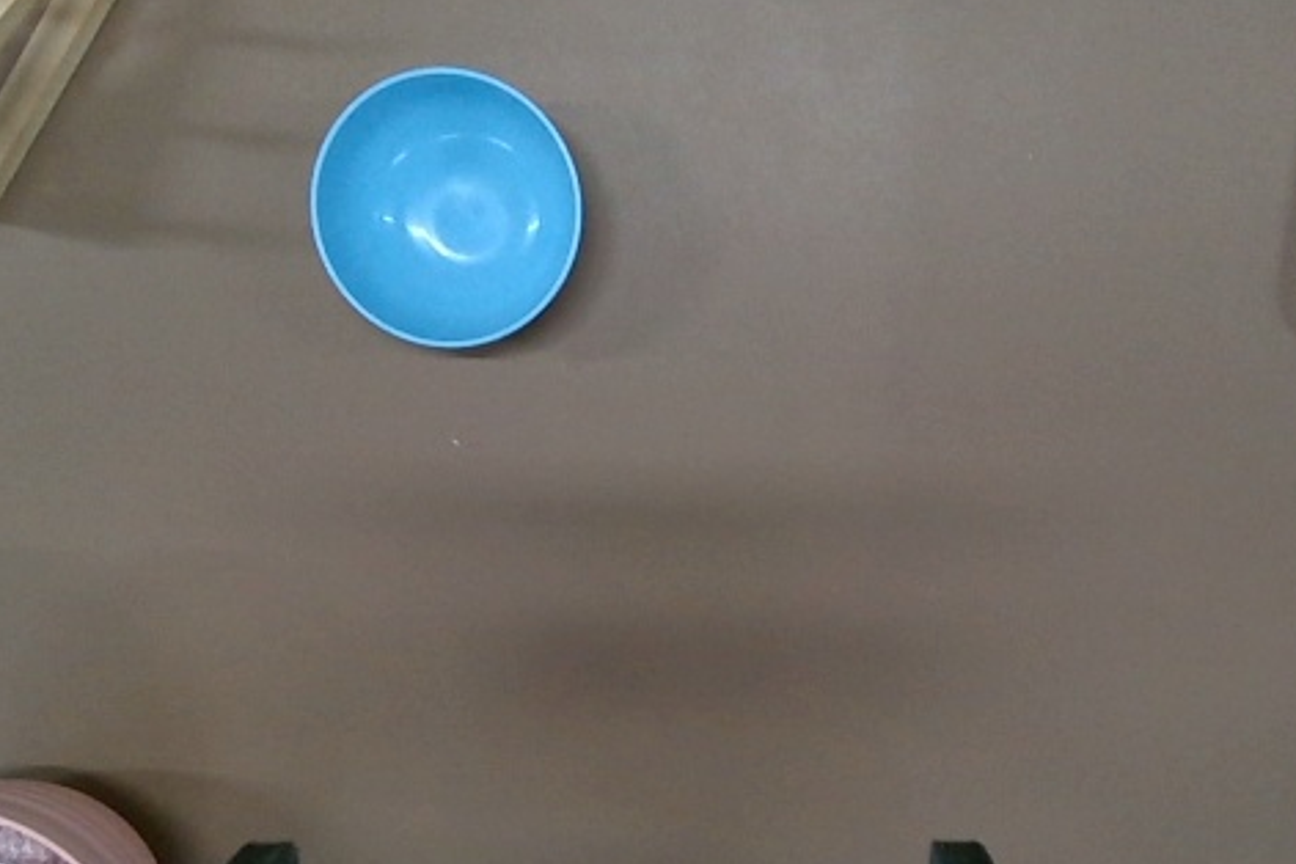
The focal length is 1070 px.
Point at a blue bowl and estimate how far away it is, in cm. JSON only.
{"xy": [447, 207], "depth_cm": 55.7}
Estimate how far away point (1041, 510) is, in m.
0.59
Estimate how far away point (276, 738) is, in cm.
63.0
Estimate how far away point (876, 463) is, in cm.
58.7
